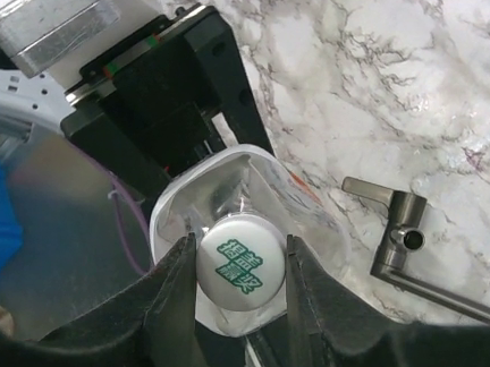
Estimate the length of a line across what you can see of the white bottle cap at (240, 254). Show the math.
Real size ≈ 3.1 cm
Edges: (240, 214), (240, 310)
Size in the image = 310 - 214 = 96 px
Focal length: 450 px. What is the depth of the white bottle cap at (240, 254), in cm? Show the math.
Distance = focal length * real size / size in the image = 450 * 3.1 / 96 = 14.5 cm
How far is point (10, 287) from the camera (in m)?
0.74
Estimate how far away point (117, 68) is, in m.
0.20
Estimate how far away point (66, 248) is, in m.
0.68
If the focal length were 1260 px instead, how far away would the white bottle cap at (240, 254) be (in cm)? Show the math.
Distance = focal length * real size / size in the image = 1260 * 3.1 / 96 = 40.7 cm
